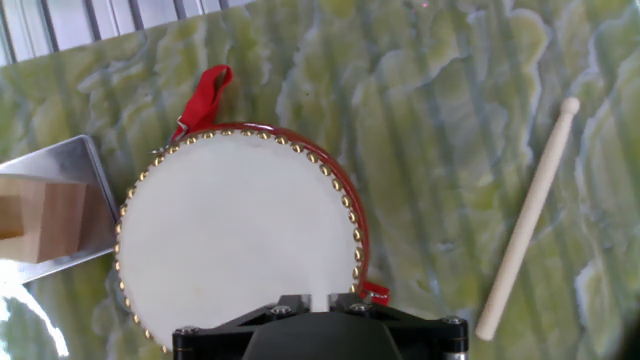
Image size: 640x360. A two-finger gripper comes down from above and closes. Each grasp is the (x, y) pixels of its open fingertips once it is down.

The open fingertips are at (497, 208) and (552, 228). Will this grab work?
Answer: Yes

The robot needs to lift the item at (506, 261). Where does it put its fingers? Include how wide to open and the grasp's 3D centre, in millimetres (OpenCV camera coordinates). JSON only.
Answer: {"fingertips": [[505, 211], [543, 225]], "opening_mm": 36, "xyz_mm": [180, 28, 406]}

